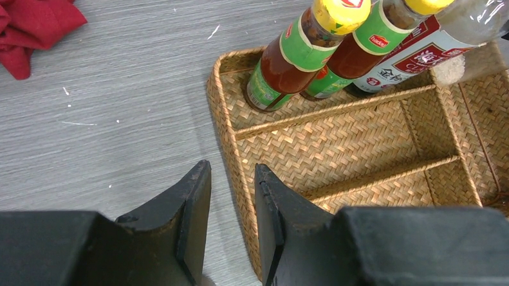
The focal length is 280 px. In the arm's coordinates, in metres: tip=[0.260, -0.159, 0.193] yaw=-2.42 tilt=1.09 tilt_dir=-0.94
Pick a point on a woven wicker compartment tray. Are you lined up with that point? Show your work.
Woven wicker compartment tray: at (224, 106)
Spot straight below the gripper: (208, 180)
Error right in the image ≈ 0.009 m
Error up in the image ≈ 0.069 m
Image right, in the arm's axes = (cos(yaw), sin(yaw)) = (cos(-2.42), sin(-2.42)) = (-0.751, -0.661)
Image up, in the arm's axes = (-sin(yaw), cos(yaw)) = (0.661, -0.751)
Move = error right × image right + error up × image up = 0.009 × (-0.751, -0.661) + 0.069 × (0.661, -0.751) = (0.039, -0.058) m
Target = tip + move = (0.260, -0.159) + (0.039, -0.058) = (0.299, -0.217) m
Distance to move = √(0.039² + (-0.058)²) = 0.070 m
Lined up (within 0.02 m)? 0.070 ≥ 0.02, so no
